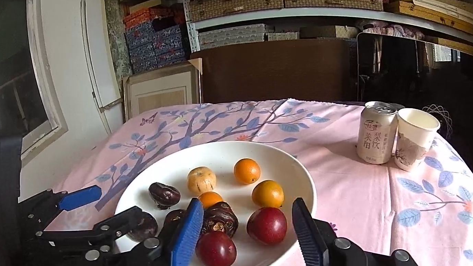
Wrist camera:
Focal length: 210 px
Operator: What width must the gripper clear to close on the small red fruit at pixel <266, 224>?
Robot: roughly 0.038 metres
